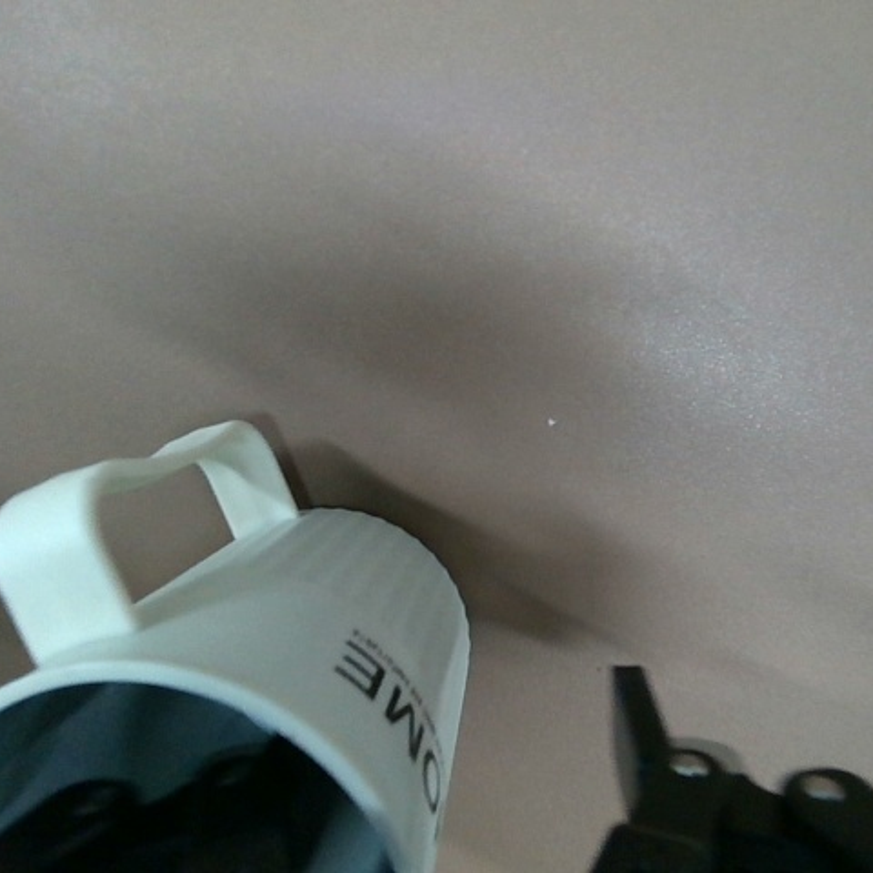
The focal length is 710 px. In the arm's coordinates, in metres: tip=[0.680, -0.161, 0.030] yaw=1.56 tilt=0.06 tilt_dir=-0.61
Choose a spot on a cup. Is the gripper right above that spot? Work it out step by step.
Cup: at (251, 692)
Going straight down, the gripper lands at: (493, 631)
Gap right in the picture ≈ -0.028 m
Gap up in the picture ≈ 0.033 m, ignoring height (the point only appears below the landing spot because of the viewpoint)
Picture right, in the arm's axes = (cos(yaw), sin(yaw)) = (cos(1.56), sin(1.56)) = (0.011, 1.000)
Picture up, in the arm's axes = (-sin(yaw), cos(yaw)) = (-1.000, 0.011)
Move = gap right * picture right + gap up * picture up = -0.028 * (0.011, 1.000) + 0.033 * (-1.000, 0.011) = (-0.033, -0.028) m
Target = tip + move = (0.680, -0.161) + (-0.033, -0.028) = (0.647, -0.189) m
Length of the move = sqrt((-0.033)^2 + (-0.028)^2) = 0.043 m
Lined up (within 0.02 m)? 0.043 >= 0.02, so no
